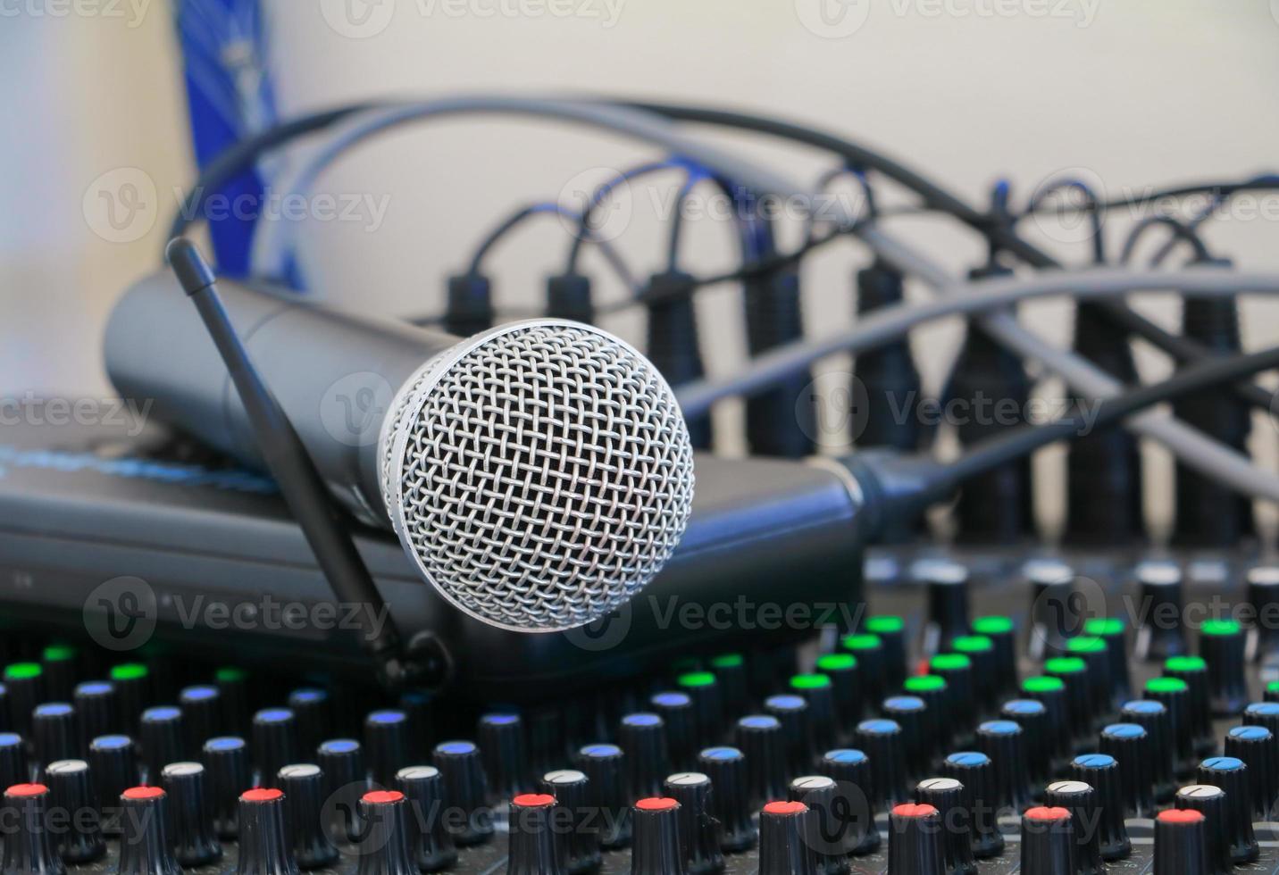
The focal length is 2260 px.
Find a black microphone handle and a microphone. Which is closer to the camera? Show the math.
Black microphone handle: pixel (290, 365), depth ≈ 42.6 cm
Microphone: pixel (447, 437), depth ≈ 36.6 cm
Comparison: 36.6 < 42.6
Answer: microphone
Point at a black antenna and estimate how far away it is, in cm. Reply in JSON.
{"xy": [304, 487], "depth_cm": 40.3}
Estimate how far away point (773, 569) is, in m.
0.43
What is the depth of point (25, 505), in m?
0.45
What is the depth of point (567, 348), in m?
0.37
